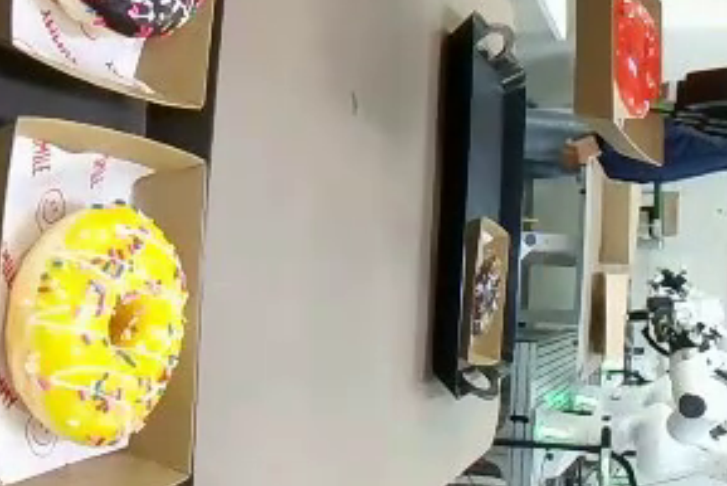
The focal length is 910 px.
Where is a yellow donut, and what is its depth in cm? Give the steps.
Pixel: (99, 288)
Opposite edges: (95, 207), (95, 444)
Size in the image = 444 − 207 = 237 px
Real size ≈ 9.0 cm
Distance from the camera = focal length × real size ÷ size in the image = 910 × 9.0 ÷ 237 = 34.6 cm
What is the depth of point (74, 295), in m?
0.313
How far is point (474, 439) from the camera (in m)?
1.049
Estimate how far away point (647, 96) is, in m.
0.632
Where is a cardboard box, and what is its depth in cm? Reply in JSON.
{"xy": [127, 477], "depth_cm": 36.2}
